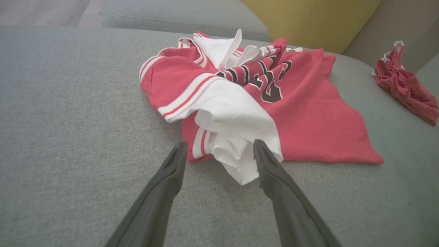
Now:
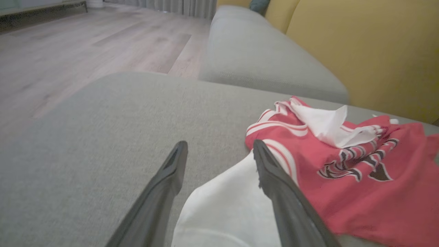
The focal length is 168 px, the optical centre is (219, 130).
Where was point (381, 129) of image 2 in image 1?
[275, 49]
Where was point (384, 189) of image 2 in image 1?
[270, 108]
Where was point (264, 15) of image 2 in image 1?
out of view
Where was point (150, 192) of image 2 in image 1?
on the gripper
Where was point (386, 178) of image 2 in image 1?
[279, 99]
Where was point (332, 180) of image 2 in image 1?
hidden
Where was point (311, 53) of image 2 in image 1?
out of view
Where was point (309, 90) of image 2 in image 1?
[229, 30]
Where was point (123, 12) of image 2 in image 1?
out of view
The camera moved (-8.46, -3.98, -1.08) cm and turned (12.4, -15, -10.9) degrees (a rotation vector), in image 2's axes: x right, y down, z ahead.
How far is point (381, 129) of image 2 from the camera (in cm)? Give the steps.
Same point in image 1: (275, 49)
Lens distortion: too large to triangulate
Depth by eye ≈ 24.1 cm
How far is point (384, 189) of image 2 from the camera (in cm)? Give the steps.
Same point in image 1: (270, 108)
Lens distortion: too large to triangulate
Depth by eye ≈ 19.0 cm
